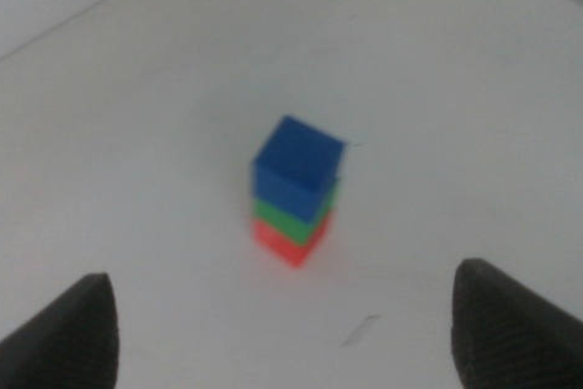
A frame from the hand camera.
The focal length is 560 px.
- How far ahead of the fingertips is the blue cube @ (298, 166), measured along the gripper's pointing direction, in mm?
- About 267mm
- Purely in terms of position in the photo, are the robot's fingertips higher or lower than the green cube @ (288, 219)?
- Lower
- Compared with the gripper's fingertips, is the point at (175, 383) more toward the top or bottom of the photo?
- Bottom
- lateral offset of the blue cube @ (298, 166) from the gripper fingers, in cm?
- Right by 1.7cm
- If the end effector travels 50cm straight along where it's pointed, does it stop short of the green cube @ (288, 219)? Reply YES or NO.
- NO
